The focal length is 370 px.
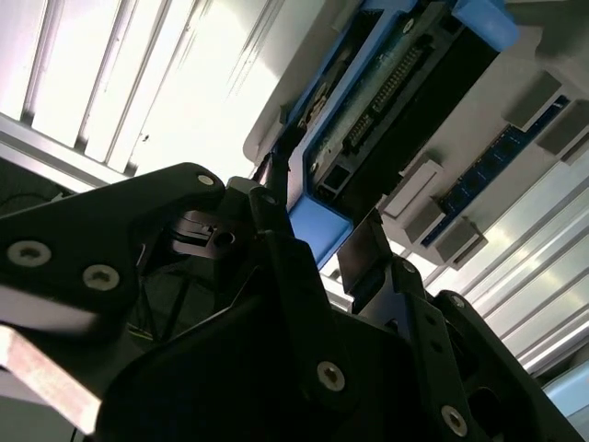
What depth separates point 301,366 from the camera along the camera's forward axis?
0.204ft

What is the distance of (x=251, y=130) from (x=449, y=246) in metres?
0.185

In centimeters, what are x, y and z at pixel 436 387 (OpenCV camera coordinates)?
(2.9, 3.4, 7.2)

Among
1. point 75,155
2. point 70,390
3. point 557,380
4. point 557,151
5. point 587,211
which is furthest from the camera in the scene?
point 557,380

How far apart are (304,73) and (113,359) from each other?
22.9 cm

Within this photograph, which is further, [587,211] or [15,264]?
[587,211]

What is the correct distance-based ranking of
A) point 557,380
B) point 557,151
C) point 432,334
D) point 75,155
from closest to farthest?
point 432,334, point 557,151, point 75,155, point 557,380

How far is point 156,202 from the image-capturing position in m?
0.088

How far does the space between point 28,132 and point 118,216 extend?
0.260 meters

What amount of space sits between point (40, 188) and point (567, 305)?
1.393 meters

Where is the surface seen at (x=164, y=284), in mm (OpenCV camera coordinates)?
(-460, 232, 1306)

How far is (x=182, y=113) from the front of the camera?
268 millimetres

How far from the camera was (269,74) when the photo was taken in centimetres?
25.3

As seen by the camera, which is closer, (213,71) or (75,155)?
(213,71)

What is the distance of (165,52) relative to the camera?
0.809 ft

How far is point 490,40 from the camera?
0.094 metres

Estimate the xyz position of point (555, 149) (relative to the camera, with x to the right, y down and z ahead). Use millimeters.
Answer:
(184, -49, 253)

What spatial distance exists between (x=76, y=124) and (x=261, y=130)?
139mm

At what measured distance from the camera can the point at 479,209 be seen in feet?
0.979

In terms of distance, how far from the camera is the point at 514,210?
1.010ft

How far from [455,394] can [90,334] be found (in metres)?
0.070

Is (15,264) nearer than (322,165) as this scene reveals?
Yes

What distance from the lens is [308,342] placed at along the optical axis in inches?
2.66
